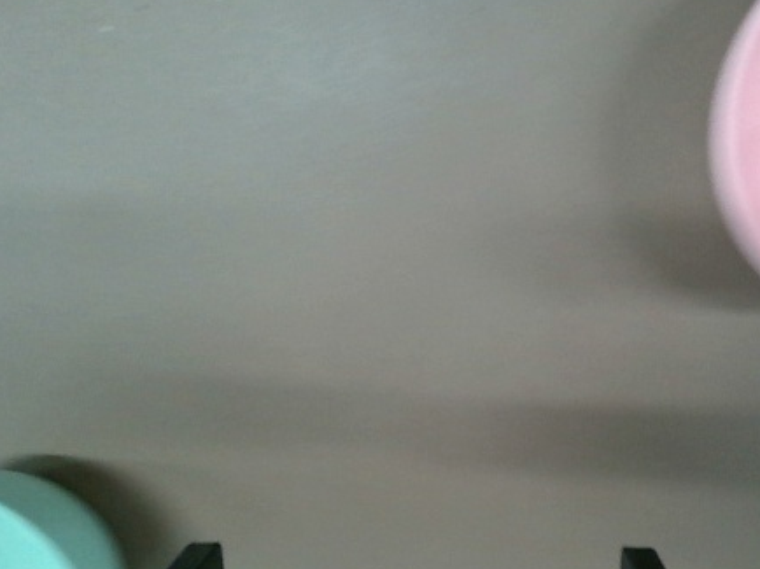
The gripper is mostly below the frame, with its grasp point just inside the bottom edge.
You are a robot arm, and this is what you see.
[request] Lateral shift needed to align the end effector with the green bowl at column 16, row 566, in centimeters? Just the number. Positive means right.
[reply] -23.0
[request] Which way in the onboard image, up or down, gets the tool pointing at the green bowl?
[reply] down
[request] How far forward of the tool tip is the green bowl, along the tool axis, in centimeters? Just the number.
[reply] 18.5
